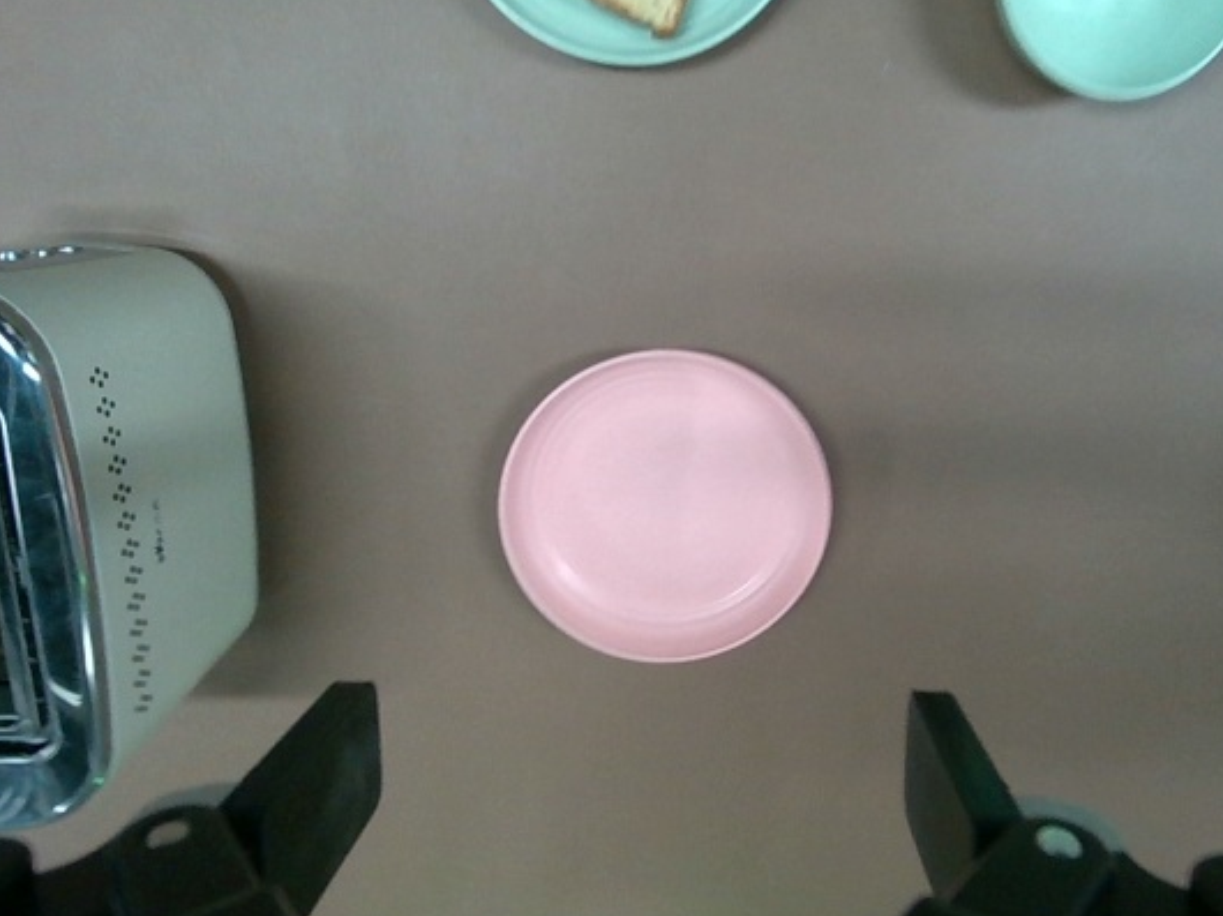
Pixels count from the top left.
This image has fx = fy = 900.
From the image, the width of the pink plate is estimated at 0.202m.
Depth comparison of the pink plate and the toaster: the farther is the pink plate.
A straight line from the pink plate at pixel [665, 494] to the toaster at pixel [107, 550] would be 0.293m long.
